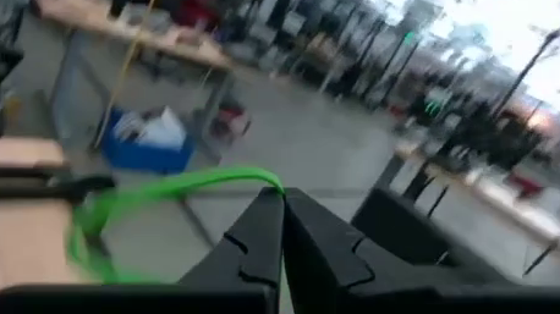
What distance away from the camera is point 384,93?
18.255ft

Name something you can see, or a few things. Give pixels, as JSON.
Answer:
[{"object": "green band", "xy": [135, 203]}]

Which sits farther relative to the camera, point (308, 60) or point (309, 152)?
point (308, 60)

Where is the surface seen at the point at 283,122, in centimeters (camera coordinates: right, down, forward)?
(2.4, -40.5, 467.6)

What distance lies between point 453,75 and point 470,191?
123.23 inches

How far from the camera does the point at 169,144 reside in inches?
96.77

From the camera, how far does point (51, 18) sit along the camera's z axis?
6.150ft

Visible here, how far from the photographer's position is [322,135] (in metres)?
4.996

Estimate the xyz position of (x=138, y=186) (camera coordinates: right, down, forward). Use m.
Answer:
(-0.839, 0.174, 2.288)

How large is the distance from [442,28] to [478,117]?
8.968 ft

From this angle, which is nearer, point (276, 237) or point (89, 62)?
point (276, 237)

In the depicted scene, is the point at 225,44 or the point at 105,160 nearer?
the point at 105,160

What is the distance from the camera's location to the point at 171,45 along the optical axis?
7.704 feet

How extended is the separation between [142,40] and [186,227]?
1093mm

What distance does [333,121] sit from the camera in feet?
17.922

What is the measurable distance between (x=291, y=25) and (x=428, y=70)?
1866mm

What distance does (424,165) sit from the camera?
7.833ft

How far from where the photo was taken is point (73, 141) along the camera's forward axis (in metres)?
2.341
